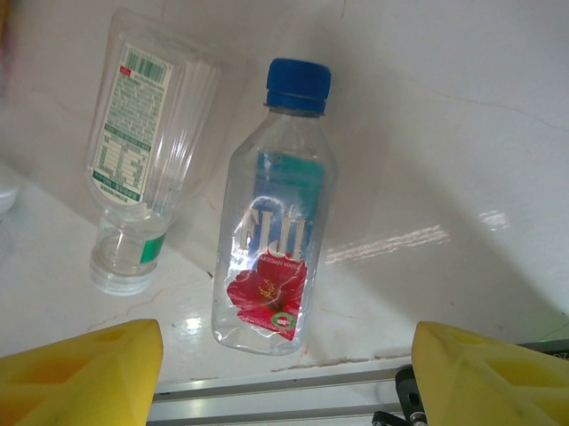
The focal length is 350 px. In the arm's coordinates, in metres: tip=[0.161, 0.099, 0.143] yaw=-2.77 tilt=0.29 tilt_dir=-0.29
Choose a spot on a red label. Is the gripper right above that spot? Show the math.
Red label: pixel (265, 293)
Spot straight below the gripper: (335, 208)
Gap right in the image ≈ -0.030 m
Gap up in the image ≈ -0.033 m
Image right, in the arm's axes = (cos(yaw), sin(yaw)) = (cos(-2.77), sin(-2.77)) = (-0.932, -0.363)
Image up, in the arm's axes = (-sin(yaw), cos(yaw)) = (0.363, -0.932)
Move = gap right * image right + gap up * image up = -0.030 * (-0.932, -0.363) + (-0.033) * (0.363, -0.932) = (0.016, 0.042) m
New position = tip + move = (0.161, 0.099) + (0.016, 0.042) = (0.177, 0.141) m
Length of the move = sqrt(0.016^2 + 0.042^2) = 0.045 m
Lined up (within 0.02 m)? 0.045 >= 0.02, so no
